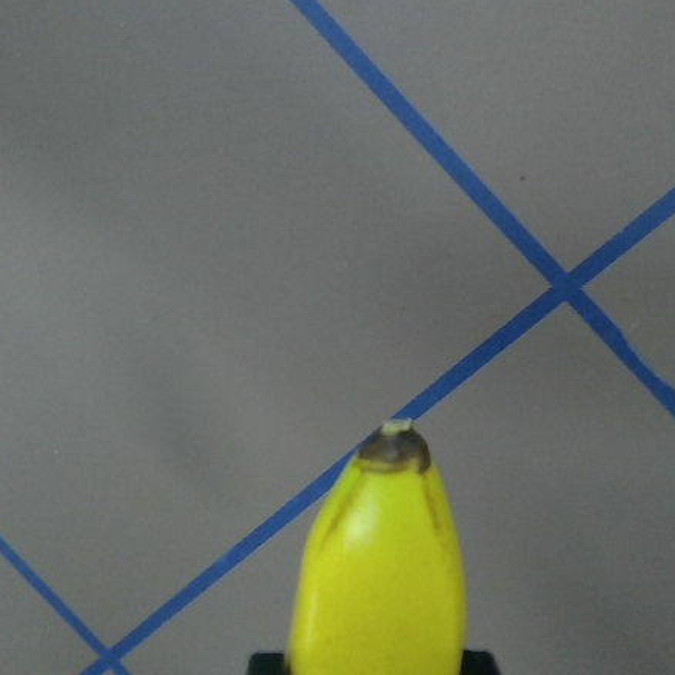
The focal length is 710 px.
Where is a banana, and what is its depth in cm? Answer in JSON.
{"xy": [381, 589], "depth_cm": 14.0}
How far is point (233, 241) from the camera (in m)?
0.404
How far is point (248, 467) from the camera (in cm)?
43.1
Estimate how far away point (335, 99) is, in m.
0.374
